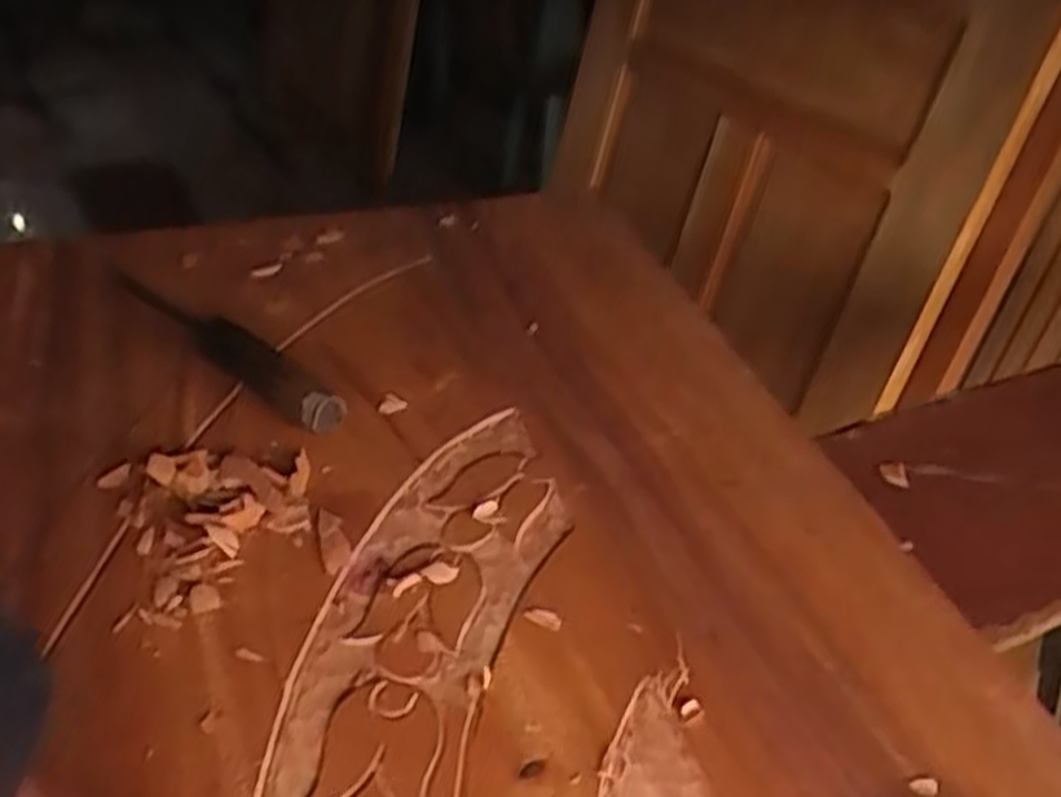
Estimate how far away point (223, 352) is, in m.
0.667
